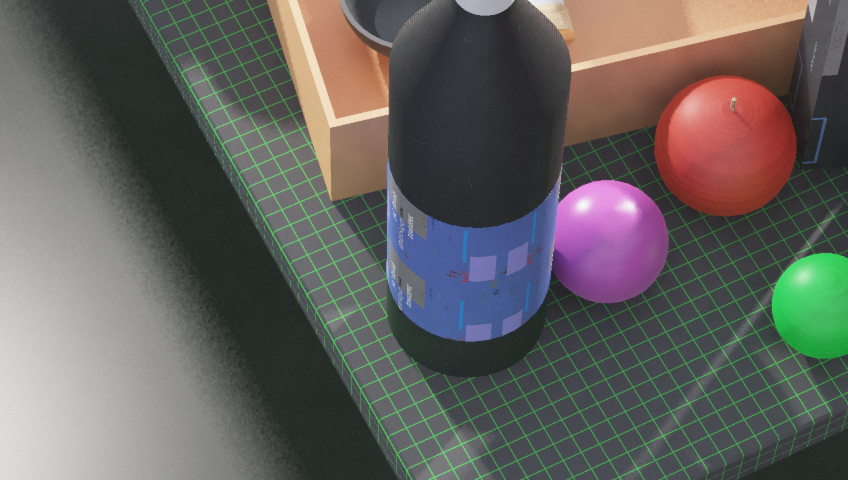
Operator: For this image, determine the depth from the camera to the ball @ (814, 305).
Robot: 1.56m
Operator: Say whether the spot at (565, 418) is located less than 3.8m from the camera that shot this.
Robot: Yes
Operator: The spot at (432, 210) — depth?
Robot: 1.46m
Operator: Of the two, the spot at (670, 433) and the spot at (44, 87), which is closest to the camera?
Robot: The spot at (670, 433)
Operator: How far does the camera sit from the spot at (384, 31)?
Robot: 1.71m
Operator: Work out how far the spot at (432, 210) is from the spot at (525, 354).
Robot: 0.17m
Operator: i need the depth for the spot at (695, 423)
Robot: 1.58m
